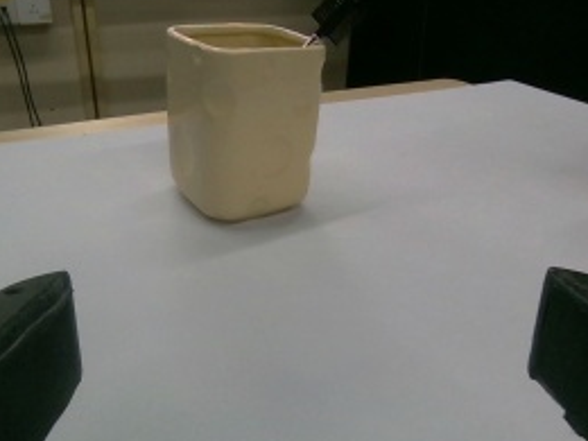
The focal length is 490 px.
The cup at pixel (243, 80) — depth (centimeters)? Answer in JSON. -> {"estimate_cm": 26.8}
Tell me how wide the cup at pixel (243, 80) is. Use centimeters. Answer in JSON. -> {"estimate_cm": 9.4}
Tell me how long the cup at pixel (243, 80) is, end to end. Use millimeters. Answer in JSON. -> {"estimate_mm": 133}
